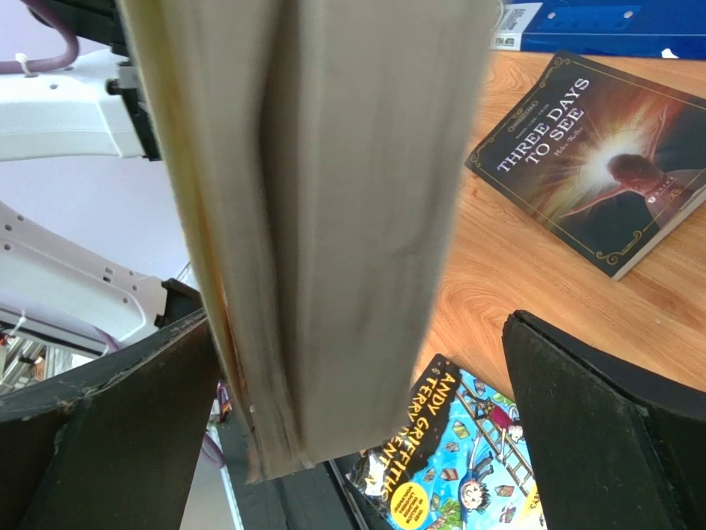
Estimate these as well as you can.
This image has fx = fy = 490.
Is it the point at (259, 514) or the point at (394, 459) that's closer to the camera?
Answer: The point at (394, 459)
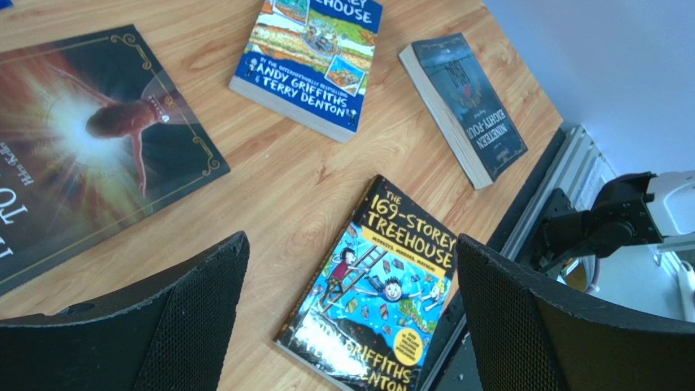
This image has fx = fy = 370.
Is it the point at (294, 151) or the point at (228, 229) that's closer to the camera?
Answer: The point at (228, 229)
